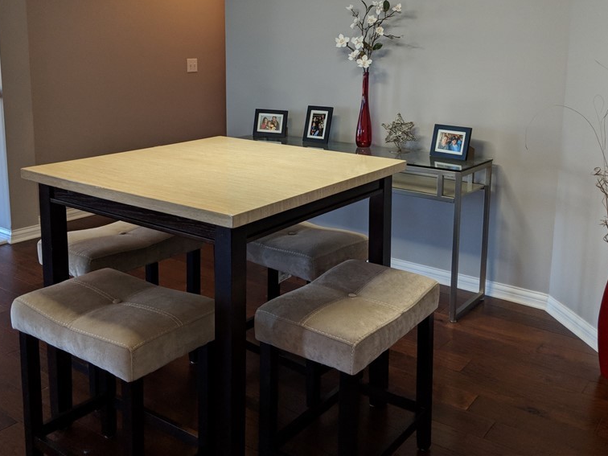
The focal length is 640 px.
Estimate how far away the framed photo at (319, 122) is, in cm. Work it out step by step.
Opposite edges: (320, 106), (315, 142)
Real span: about 21.6 cm
Span in the image = sqrt((320 - 315)^2 + (142 - 106)^2) = 36 px
Distance from the camera = focal length * real span / span in the image = 640 * 21.6 / 36 = 384.0 cm
